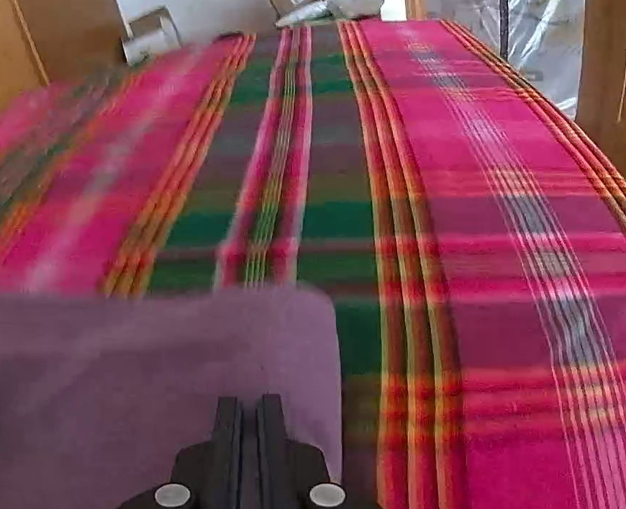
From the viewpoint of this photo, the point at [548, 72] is 1626 mm away.
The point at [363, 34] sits 499 mm from the camera.
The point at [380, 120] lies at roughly 309 mm from the camera.
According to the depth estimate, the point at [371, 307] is 178 mm from the camera.
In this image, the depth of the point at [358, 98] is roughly 344 mm.
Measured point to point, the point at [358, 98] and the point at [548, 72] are 1771 mm apart.
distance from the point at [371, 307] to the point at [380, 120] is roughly 178 mm
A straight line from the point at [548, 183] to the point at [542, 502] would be 181 mm long.
